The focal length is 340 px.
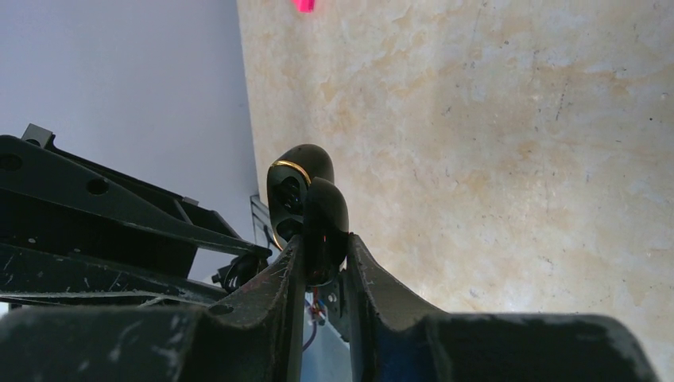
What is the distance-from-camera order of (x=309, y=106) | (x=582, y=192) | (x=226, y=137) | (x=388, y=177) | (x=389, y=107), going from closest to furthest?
(x=582, y=192), (x=389, y=107), (x=388, y=177), (x=309, y=106), (x=226, y=137)

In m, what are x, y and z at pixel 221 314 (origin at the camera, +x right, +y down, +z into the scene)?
(-0.022, 0.023, 0.064)

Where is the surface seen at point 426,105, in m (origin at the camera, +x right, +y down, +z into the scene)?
(0.077, -0.076, 0.297)

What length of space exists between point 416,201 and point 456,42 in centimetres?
14.3

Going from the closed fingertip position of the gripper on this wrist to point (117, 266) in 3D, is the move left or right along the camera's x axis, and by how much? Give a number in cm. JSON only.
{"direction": "left", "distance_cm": 8.9}

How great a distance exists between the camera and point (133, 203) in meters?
0.15

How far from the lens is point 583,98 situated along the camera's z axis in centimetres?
19.5

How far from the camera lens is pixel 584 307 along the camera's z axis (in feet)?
0.71

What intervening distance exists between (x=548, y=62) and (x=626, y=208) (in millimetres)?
96

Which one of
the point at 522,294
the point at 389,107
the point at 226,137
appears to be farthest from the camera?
the point at 226,137

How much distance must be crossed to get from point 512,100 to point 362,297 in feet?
0.68

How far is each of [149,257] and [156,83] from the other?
58.6 centimetres

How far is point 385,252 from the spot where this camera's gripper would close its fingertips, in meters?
0.26

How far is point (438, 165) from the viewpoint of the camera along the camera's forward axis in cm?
29.9

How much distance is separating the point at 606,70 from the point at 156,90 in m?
0.70

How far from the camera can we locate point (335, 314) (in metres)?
0.53

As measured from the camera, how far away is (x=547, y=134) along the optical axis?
0.22m

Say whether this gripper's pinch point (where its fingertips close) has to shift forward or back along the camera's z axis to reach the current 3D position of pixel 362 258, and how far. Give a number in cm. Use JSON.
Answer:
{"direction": "back", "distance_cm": 4.0}

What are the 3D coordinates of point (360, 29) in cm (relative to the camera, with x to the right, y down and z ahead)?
(2.4, -16.8, 35.1)

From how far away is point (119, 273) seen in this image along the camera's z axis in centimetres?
14.0

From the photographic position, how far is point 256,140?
706mm

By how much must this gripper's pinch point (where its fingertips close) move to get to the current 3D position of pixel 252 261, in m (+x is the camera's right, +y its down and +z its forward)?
(-0.032, 0.008, -0.005)

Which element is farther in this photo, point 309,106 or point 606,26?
point 309,106

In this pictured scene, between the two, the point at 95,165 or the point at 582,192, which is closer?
the point at 95,165

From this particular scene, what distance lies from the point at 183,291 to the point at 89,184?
2.55 inches

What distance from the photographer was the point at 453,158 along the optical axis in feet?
0.93

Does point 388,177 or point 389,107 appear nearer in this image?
point 389,107
